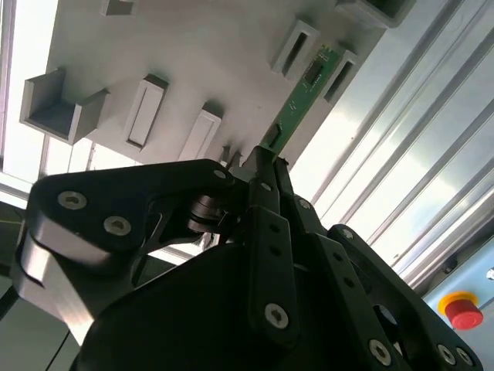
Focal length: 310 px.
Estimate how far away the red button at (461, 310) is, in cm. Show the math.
True size ≈ 2.7 cm
Edge pixels: (456, 301), (472, 327)
Apparent size = √((472 − 456)² + (327 − 301)²) = 31 px
Distance = focal length × true size / apparent size = 310 × 2.7 / 31 = 27.0 cm
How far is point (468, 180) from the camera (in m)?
0.273
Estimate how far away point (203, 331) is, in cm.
6.3
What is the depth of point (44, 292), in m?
0.080
